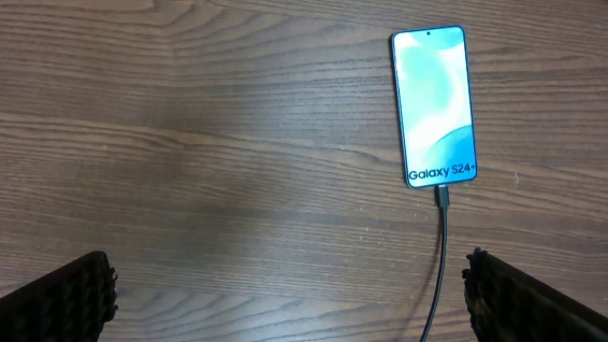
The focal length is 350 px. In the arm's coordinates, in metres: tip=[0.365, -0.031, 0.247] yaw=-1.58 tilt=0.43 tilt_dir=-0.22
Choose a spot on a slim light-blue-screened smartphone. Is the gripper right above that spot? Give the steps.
Slim light-blue-screened smartphone: pixel (429, 50)
Where the gripper would land: (256, 172)
Offset right in the image: about 0.169 m
Offset up in the image: about 0.123 m
Image right, in the arm's axes = (cos(yaw), sin(yaw)) = (cos(-1.58), sin(-1.58)) = (-0.009, -1.000)
Image up, in the arm's axes = (-sin(yaw), cos(yaw)) = (1.000, -0.009)
Move = offset right * image right + offset up * image up = 0.169 * (-0.009, -1.000) + 0.123 * (1.000, -0.009) = (0.121, -0.170) m
New position = tip + move = (0.365, -0.031) + (0.121, -0.170) = (0.486, -0.201) m
Distance to move = sqrt(0.121^2 + (-0.170)^2) = 0.209 m
Lined up (within 0.02 m)? 0.209 >= 0.02, so no
